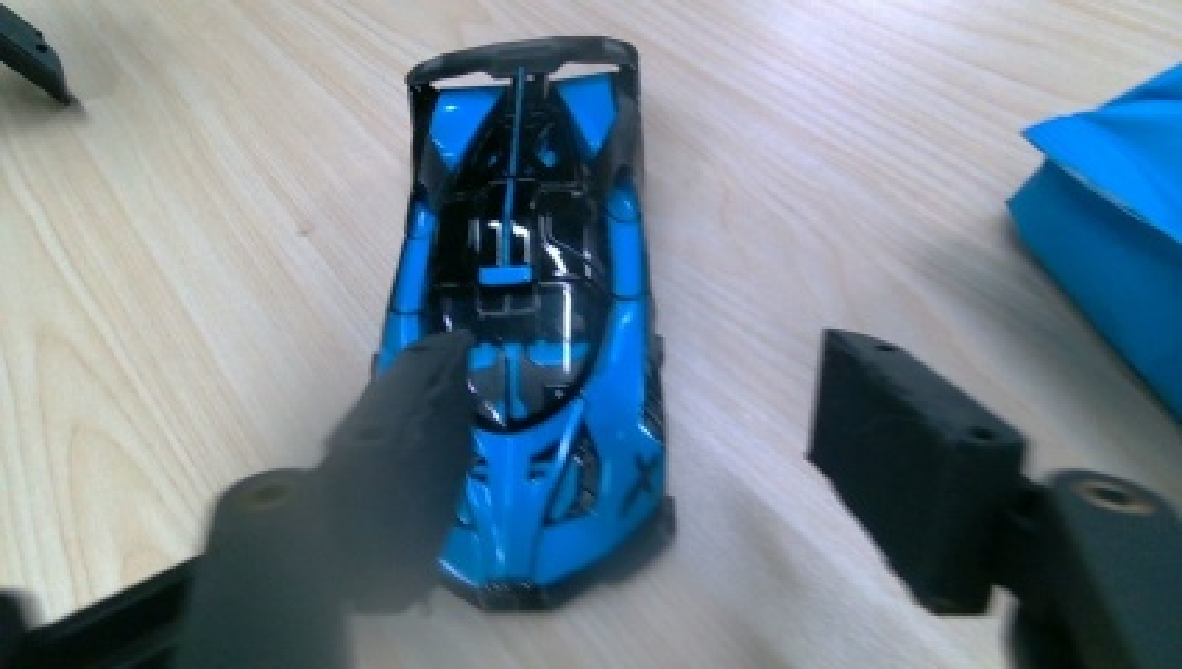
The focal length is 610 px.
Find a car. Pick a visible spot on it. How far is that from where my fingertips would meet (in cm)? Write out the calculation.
Where the fingertips would meet: pixel (637, 369), depth ≈ 11.2 cm
Car: pixel (522, 263), depth ≈ 14.3 cm
Ahead = object depth - fingertip depth = 14.3 - 11.2 = 3.1 cm
Right of the fingertips ≈ -2.5 cm
Down from the fingertips ≈ -2.3 cm
Distance = sqrt(ahead^2 + right^2 + down^2) = sqrt(3.1^2 + (-2.5)^2 + (-2.3)^2) = 4.6 cm
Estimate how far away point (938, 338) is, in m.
0.154
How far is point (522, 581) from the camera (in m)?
0.118
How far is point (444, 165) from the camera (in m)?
0.163
